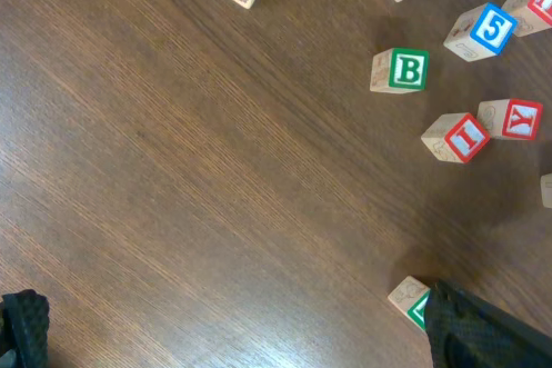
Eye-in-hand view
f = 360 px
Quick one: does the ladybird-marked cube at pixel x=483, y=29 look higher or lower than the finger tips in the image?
higher
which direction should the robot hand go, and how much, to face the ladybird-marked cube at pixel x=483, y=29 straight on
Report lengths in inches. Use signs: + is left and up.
(-7.9, +2.2)
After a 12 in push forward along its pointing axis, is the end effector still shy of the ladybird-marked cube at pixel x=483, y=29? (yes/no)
no
